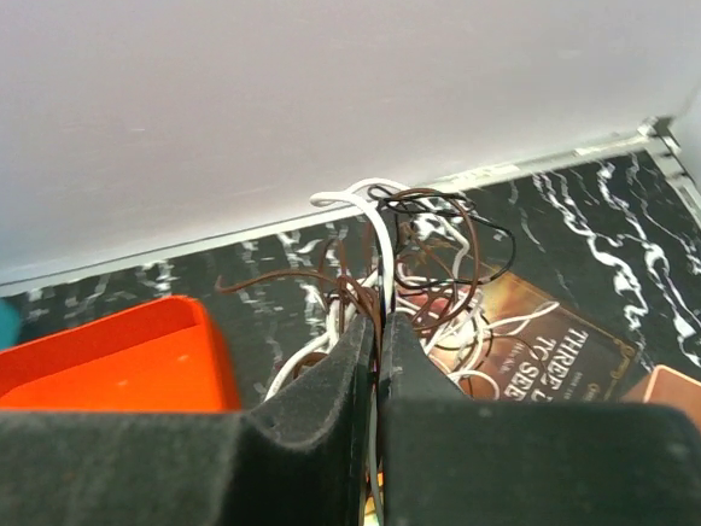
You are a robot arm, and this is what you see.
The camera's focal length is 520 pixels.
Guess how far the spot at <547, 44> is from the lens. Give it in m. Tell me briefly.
The spot at <547, 44> has a depth from the camera of 0.430 meters.
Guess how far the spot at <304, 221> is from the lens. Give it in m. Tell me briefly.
The spot at <304, 221> has a depth from the camera of 0.519 meters.
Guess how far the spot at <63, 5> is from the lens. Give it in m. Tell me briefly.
The spot at <63, 5> has a depth from the camera of 0.339 meters.
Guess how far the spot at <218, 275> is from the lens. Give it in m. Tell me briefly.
The spot at <218, 275> has a depth from the camera of 0.496 meters.
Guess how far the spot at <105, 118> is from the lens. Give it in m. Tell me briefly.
The spot at <105, 118> has a depth from the camera of 0.409 meters.
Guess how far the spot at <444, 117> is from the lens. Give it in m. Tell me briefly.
The spot at <444, 117> has a depth from the camera of 0.476 meters.
